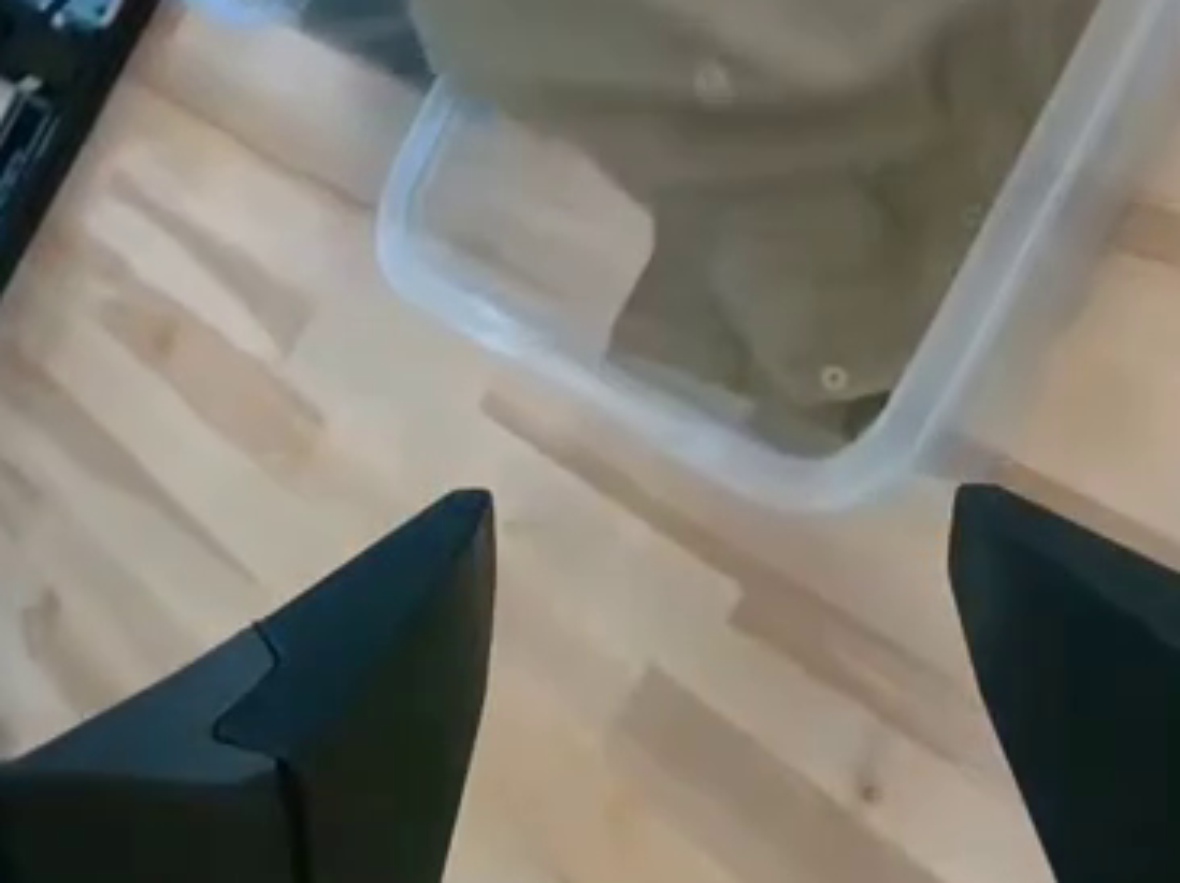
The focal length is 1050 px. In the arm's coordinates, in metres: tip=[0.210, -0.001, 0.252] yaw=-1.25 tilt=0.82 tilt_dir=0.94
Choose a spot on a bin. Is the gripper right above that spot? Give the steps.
Bin: pixel (585, 275)
Going straight down, the gripper lands at: (1128, 628)
Error right in the image ≈ -0.203 m
Error up in the image ≈ 0.155 m
Image right, in the arm's axes = (cos(yaw), sin(yaw)) = (cos(-1.25), sin(-1.25)) = (0.315, -0.949)
Image up, in the arm's axes = (-sin(yaw), cos(yaw)) = (0.949, 0.315)
Move = error right * image right + error up * image up = -0.203 * (0.315, -0.949) + 0.155 * (0.949, 0.315) = (0.083, 0.241) m
Goal = tip + move = (0.210, -0.001) + (0.083, 0.241) = (0.293, 0.240) m
Distance to move = sqrt(0.083^2 + 0.241^2) = 0.255 m
Lined up (within 0.02 m)? 0.255 >= 0.02, so no
